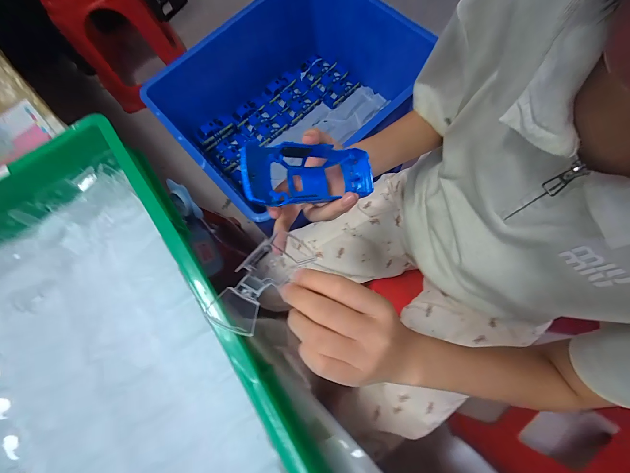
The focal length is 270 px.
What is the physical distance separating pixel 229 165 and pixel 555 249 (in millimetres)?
785

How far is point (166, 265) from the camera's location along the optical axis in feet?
1.08

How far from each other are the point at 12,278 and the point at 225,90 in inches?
28.15

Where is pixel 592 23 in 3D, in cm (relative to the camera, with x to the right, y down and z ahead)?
(15.9, -12.1, 15.6)

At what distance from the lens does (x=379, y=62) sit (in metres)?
0.90

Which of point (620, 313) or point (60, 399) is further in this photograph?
point (60, 399)

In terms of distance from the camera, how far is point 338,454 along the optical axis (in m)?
0.30

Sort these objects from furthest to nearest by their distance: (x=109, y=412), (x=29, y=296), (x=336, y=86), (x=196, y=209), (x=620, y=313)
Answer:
(x=336, y=86)
(x=196, y=209)
(x=29, y=296)
(x=109, y=412)
(x=620, y=313)

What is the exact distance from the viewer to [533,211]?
27.5 centimetres

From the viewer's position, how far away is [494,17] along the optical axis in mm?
231

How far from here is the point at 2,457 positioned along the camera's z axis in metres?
0.30

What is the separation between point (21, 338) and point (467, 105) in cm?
60.8

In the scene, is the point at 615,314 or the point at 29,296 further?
the point at 29,296

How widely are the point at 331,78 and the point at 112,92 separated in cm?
109.9

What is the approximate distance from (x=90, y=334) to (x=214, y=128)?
0.67m

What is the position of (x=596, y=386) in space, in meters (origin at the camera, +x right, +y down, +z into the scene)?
(0.254, 0.136, 0.247)

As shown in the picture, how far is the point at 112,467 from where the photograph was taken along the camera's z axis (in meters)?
0.29

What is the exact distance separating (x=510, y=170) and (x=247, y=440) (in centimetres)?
38.4

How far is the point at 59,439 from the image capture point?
0.989 ft

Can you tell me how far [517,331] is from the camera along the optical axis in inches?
17.47

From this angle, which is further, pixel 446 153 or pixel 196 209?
pixel 196 209

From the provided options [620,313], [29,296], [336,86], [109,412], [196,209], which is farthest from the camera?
[336,86]

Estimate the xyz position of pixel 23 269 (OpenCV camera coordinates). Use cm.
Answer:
(-37.7, 4.3, 35.4)
